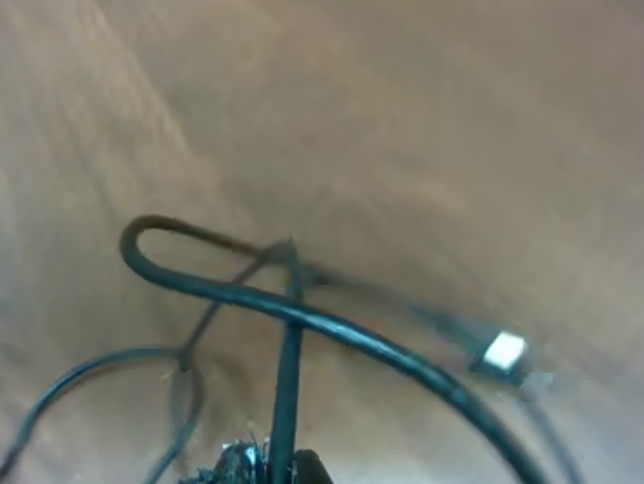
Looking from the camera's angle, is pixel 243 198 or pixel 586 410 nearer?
pixel 586 410

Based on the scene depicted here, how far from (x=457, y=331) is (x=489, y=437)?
0.206ft

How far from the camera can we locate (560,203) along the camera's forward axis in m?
0.40

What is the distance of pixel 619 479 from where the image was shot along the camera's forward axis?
0.980 ft

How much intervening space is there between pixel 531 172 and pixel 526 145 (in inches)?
1.03

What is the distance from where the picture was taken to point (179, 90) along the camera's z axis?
1.607 feet

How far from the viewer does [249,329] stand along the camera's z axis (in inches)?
14.05

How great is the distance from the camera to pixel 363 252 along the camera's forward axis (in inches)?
15.16

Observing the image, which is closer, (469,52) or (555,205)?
(555,205)

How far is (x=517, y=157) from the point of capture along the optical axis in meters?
0.43

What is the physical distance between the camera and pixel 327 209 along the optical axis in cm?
40.8

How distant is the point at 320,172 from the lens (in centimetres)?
42.7

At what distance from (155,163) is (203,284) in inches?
4.84

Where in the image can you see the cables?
(331, 326)

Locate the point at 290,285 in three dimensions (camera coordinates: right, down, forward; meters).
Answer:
(-0.020, 0.028, 0.374)

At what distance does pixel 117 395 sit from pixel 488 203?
0.869 feet

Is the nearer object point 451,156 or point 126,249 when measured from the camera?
point 126,249

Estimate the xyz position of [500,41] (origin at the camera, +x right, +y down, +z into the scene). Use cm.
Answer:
(14.6, -16.5, 50.1)
